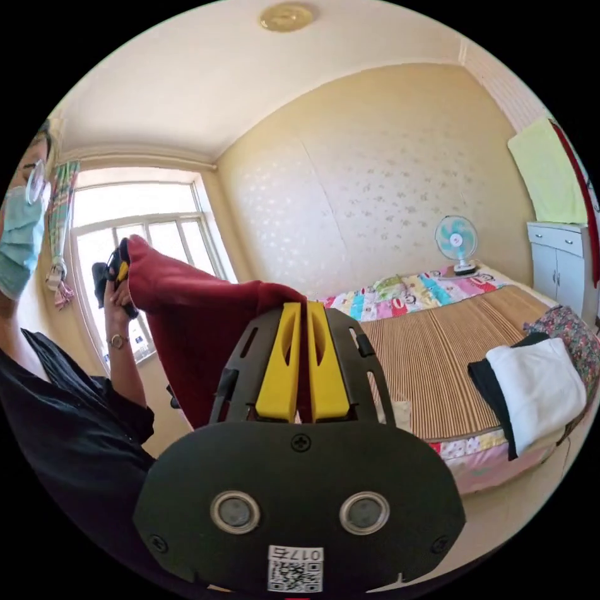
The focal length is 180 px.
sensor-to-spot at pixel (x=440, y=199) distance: 1.17 metres.
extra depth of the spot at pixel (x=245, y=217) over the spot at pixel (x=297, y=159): 0.52 metres.
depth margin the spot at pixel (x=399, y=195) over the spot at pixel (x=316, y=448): 1.29 metres.
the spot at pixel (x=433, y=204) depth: 1.22 metres.
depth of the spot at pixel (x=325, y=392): 0.06 metres.
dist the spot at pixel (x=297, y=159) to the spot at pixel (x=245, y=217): 0.96 metres.
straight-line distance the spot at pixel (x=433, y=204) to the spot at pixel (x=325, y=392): 1.91 metres.
